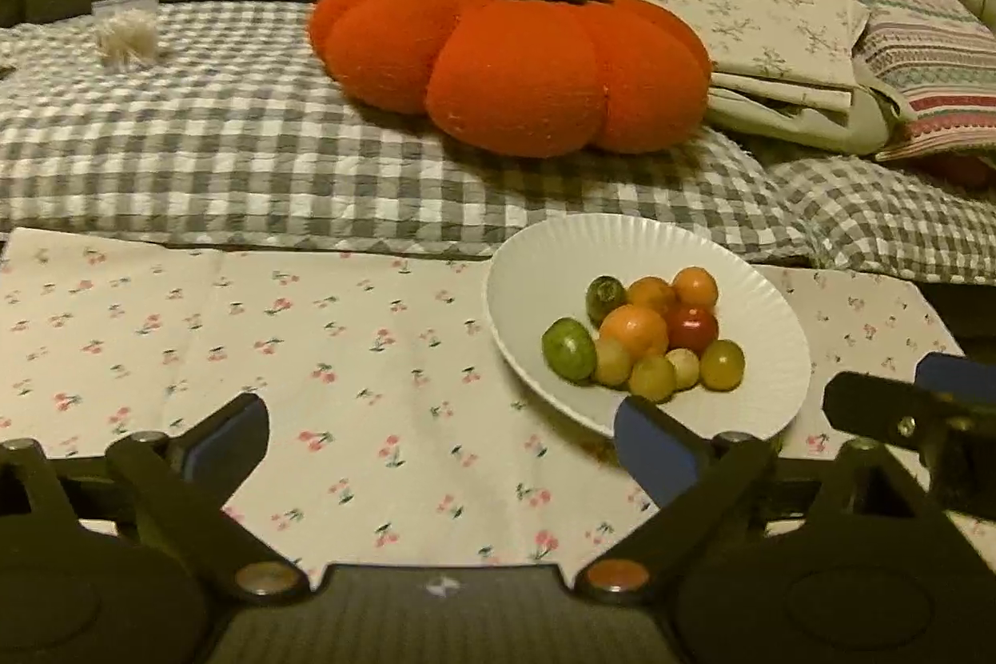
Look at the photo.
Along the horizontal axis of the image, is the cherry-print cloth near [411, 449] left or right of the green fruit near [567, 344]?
left

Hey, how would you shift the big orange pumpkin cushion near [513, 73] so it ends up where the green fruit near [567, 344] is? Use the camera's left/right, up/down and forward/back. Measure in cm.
right: 1.8, down: 17.3, back: 8.0

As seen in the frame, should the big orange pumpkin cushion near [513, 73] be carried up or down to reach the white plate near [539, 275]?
down

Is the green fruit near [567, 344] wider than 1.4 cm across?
yes

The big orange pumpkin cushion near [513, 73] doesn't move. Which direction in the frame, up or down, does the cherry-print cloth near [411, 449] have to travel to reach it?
up

